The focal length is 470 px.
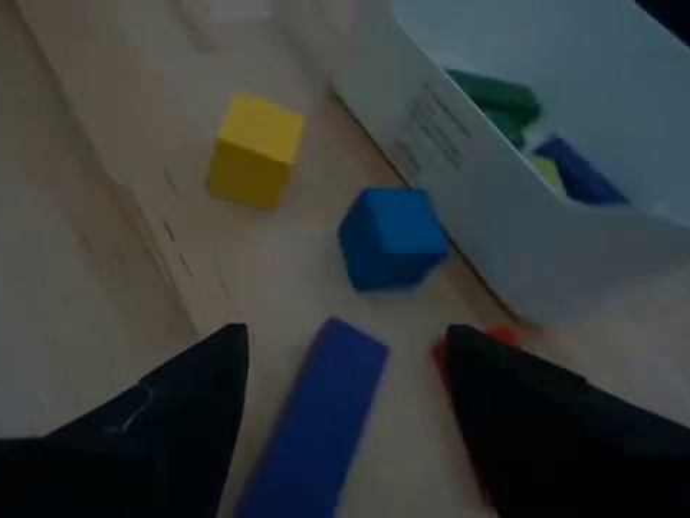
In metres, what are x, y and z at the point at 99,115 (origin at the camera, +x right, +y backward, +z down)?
(-0.103, -0.188, -0.060)

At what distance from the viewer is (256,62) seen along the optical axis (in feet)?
0.805

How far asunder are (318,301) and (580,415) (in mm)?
121

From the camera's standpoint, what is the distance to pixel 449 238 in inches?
8.87

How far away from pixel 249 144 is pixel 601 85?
8.38 inches

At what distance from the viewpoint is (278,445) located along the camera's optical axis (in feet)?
0.426

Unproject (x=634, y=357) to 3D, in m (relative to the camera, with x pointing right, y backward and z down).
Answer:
(0.135, -0.229, 0.046)

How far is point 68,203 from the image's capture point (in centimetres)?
16.1

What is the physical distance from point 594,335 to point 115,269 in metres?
0.210

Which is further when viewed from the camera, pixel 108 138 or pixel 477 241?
pixel 477 241

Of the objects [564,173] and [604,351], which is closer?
[604,351]

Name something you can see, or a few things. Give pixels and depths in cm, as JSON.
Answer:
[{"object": "yellow cube", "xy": [256, 148], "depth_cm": 16.9}, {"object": "dark blue bar", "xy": [324, 403], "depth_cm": 14.2}, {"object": "blue cube", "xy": [391, 238], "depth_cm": 17.1}]

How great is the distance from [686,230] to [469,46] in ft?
0.696

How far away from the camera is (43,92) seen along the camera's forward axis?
18.3 cm

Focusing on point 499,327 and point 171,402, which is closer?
point 171,402

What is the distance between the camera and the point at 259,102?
183mm

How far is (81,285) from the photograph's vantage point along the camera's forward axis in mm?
148

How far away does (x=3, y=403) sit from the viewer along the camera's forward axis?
0.122 meters
